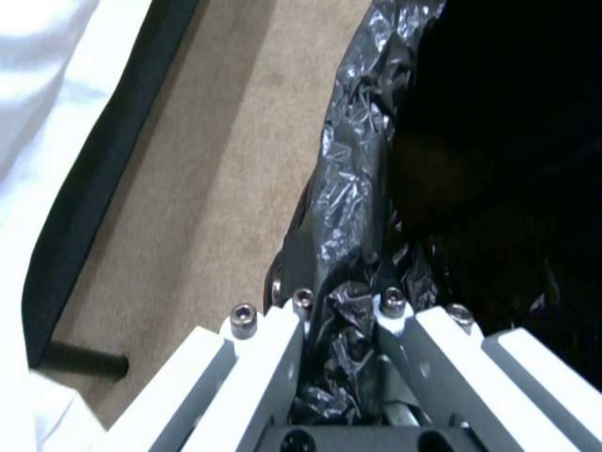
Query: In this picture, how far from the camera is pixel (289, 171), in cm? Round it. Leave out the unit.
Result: 56
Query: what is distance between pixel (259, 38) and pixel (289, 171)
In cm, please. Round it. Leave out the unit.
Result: 25
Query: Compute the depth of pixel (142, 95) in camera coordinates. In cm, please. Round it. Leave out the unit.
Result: 34
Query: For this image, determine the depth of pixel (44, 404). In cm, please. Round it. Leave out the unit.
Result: 17
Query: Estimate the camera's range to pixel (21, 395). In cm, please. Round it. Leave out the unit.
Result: 15
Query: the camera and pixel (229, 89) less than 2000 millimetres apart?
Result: Yep
